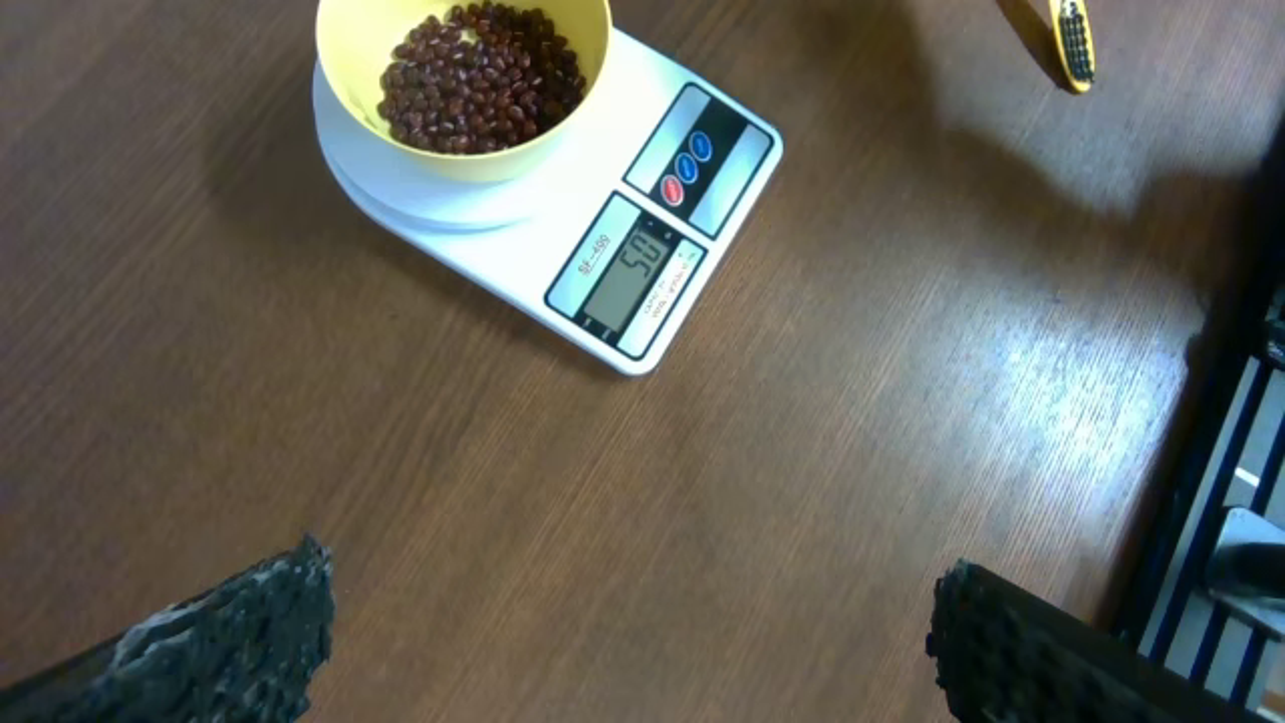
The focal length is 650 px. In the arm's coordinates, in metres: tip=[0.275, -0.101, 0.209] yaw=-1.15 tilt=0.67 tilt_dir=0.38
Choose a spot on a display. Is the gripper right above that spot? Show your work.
Display: at (641, 262)
Where the gripper would land: (624, 533)
Error right in the image: about 0.006 m
Error up in the image: about 0.129 m
Image right, in the arm's axes = (cos(yaw), sin(yaw)) = (cos(-1.15), sin(-1.15)) = (0.408, -0.913)
Image up, in the arm's axes = (-sin(yaw), cos(yaw)) = (0.913, 0.408)
Move = error right * image right + error up * image up = 0.006 * (0.408, -0.913) + 0.129 * (0.913, 0.408) = (0.120, 0.047) m
Goal = tip + move = (0.275, -0.101) + (0.120, 0.047) = (0.395, -0.054) m
Length of the move = sqrt(0.120^2 + 0.047^2) = 0.129 m
Lined up (within 0.02 m)? 0.129 >= 0.02, so no
